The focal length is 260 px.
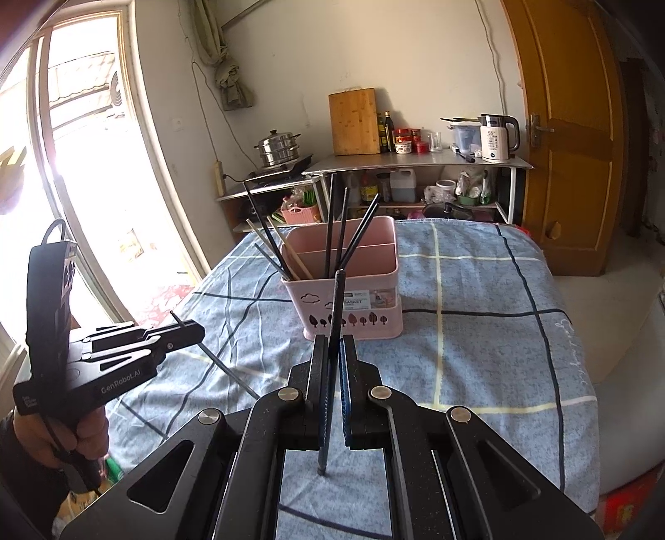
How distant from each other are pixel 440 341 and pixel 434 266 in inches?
6.92

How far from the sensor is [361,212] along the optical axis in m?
1.676

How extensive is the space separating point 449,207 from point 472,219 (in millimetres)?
150

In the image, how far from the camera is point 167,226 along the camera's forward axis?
4.554 feet

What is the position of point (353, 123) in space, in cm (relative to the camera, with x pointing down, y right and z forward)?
(-97.0, 14.4, 138.9)

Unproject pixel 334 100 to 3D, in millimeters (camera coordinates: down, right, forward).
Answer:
(-1143, 22, 1353)

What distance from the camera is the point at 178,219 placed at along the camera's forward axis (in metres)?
1.349

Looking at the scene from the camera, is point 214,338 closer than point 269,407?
No

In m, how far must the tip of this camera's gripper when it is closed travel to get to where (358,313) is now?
0.208

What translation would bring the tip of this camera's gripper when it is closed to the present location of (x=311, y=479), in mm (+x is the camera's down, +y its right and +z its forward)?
(173, -22, 78)

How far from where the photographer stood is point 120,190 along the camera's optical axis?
224.4 centimetres

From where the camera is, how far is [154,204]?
1.306m

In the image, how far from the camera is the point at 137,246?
3277mm

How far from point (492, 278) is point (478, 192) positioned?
48.03 inches

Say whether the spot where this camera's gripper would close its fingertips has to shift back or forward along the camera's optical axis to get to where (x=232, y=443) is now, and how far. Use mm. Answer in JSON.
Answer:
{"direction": "back", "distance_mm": 66}

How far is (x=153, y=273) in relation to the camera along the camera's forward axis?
8.243 ft

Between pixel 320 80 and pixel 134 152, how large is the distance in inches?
50.61

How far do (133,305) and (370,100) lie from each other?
9.103 feet

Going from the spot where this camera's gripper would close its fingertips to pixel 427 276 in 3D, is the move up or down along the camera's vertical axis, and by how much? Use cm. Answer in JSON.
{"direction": "up", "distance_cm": 4.1}

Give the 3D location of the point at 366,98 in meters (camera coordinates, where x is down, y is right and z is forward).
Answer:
(-1.103, 0.216, 1.272)

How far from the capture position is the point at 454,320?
0.337 m

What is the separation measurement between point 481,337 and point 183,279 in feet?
8.003

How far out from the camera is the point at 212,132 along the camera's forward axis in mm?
1360

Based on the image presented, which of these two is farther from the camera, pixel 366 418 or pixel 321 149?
pixel 321 149

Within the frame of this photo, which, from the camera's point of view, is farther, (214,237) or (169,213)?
(214,237)

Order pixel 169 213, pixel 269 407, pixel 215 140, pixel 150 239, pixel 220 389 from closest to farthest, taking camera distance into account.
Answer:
pixel 269 407 < pixel 220 389 < pixel 169 213 < pixel 215 140 < pixel 150 239

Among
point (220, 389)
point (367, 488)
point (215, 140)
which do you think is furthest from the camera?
point (215, 140)
